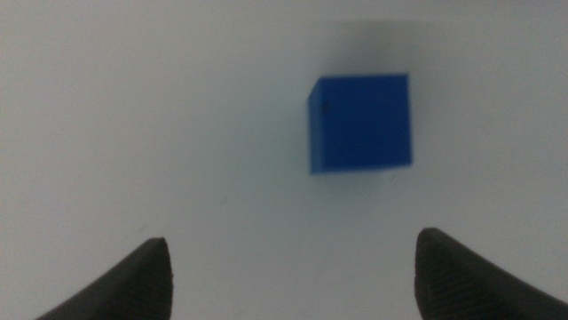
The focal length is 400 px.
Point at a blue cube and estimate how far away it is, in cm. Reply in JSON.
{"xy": [360, 124], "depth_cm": 22.1}
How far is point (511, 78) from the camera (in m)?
0.286
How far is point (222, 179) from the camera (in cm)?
26.7
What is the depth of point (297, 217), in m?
0.268
